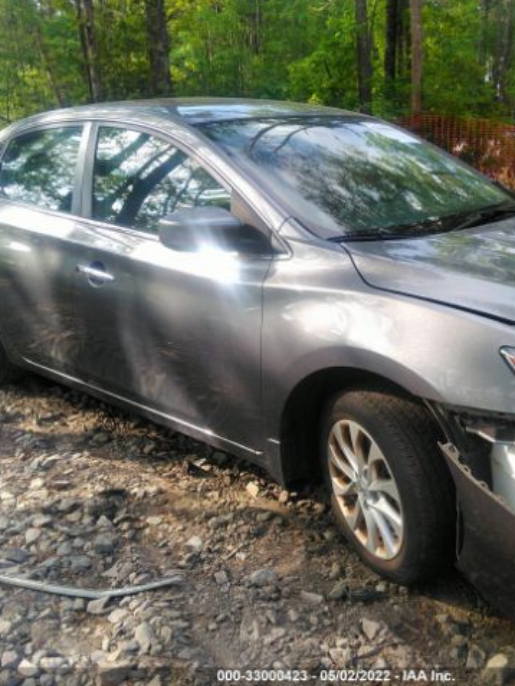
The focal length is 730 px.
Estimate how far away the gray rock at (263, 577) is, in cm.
273.8
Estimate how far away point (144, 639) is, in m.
2.42
